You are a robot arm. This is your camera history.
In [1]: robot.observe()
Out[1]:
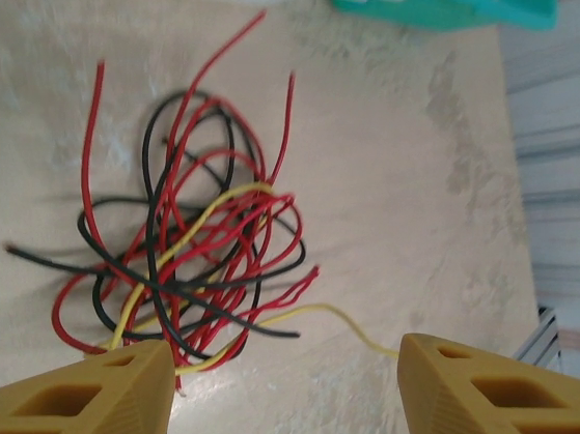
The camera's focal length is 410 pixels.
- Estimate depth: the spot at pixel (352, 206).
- Roughly 33.8 centimetres
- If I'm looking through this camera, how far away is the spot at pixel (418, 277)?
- Roughly 39.8 centimetres
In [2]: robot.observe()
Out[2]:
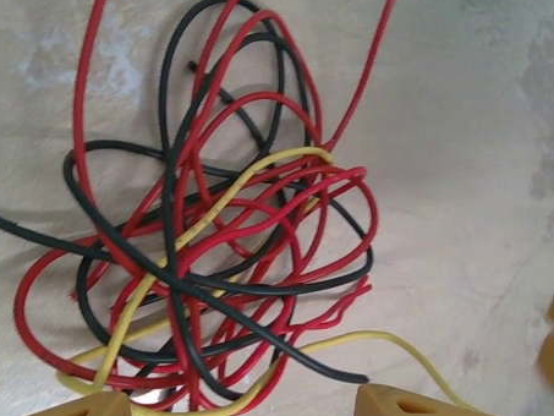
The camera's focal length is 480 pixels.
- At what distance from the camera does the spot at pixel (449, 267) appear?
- Roughly 32.2 centimetres
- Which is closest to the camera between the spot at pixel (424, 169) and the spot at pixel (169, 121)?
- The spot at pixel (169, 121)
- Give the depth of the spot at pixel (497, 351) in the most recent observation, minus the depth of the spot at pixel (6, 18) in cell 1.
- 20.2 centimetres
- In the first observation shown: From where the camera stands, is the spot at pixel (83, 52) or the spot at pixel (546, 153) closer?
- The spot at pixel (83, 52)
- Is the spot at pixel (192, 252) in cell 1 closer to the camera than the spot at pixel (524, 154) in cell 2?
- Yes
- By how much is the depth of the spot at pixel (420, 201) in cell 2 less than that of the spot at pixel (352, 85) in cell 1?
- 5.2 centimetres
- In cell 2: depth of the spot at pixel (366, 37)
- Roughly 25.4 centimetres
